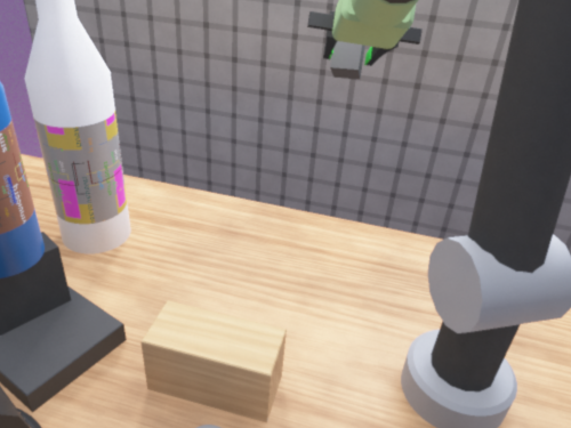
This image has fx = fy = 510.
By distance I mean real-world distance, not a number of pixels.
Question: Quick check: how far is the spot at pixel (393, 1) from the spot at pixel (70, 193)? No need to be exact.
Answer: 0.35 m.

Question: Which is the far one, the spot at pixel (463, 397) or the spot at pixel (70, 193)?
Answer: The spot at pixel (70, 193).

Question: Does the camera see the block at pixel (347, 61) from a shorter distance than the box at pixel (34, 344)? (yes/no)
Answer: No.

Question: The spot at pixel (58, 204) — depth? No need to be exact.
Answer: 0.52 m.

